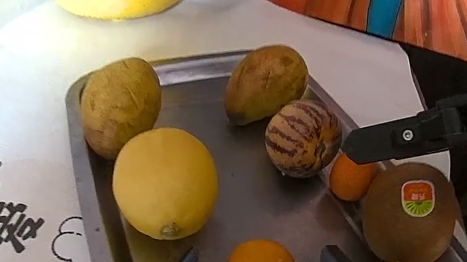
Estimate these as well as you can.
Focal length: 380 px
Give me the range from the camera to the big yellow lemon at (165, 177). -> Depth: 0.179 m.
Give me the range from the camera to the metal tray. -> Depth: 0.238 m.
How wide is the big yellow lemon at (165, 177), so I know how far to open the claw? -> About 0.054 m across.
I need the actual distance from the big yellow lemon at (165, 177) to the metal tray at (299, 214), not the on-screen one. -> Approximately 0.096 m.
